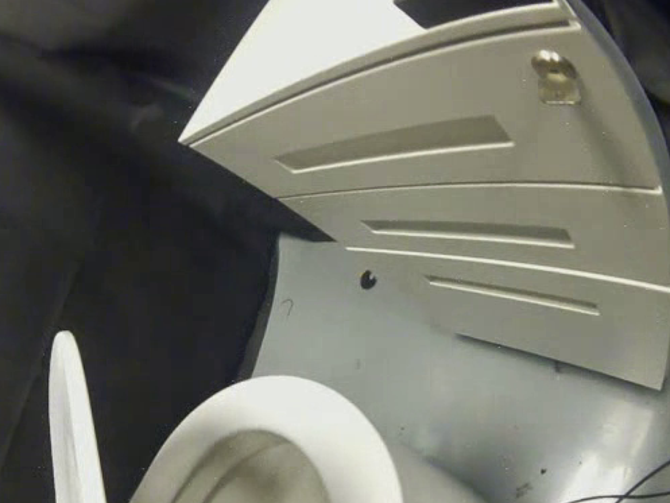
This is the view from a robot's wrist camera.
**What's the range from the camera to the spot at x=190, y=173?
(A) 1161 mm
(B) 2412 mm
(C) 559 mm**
A

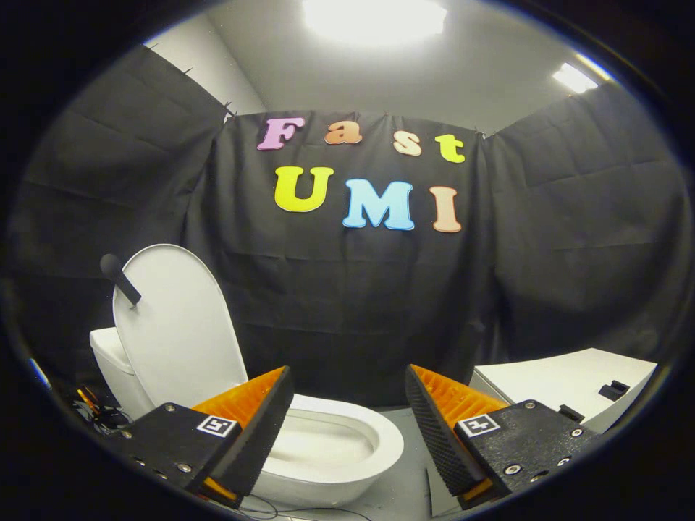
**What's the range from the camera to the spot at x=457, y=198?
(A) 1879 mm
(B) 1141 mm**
B

